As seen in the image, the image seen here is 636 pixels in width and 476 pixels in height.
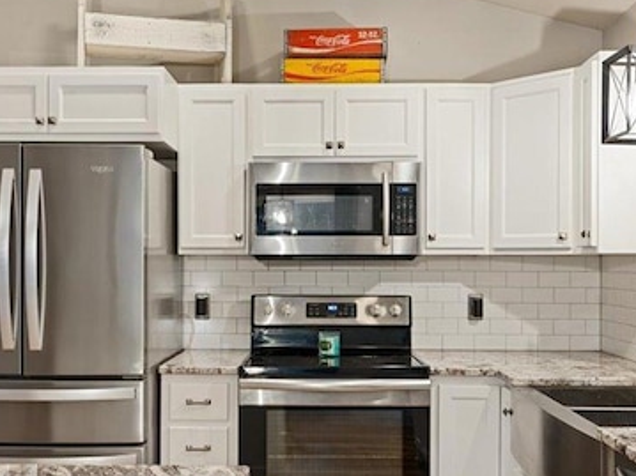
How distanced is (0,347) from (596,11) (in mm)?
2867

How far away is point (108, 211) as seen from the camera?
111 inches

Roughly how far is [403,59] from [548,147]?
0.89 meters

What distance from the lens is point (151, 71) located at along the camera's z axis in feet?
10.0

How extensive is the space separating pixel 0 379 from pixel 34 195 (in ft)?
2.25

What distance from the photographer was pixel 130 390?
283cm

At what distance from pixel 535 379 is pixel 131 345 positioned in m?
1.48

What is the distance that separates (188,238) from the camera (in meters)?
3.37

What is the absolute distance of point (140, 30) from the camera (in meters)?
3.37

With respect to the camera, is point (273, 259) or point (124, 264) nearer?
point (124, 264)

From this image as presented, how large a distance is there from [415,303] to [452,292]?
0.19 meters

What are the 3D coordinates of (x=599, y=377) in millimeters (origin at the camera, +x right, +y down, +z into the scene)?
(1033, 515, 2848)

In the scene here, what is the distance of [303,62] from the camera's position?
3.39 meters

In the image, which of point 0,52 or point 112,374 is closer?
point 112,374

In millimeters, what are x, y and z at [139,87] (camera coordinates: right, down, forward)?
(-707, -593, 3060)

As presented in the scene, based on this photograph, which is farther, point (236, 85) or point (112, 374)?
point (236, 85)

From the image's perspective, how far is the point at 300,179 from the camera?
3.32 m

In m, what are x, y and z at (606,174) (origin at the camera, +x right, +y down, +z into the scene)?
(1.12, -0.25, 3.03)

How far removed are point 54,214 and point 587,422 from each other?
6.32 feet

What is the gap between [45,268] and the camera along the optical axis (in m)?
2.79

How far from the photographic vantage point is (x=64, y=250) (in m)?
2.80
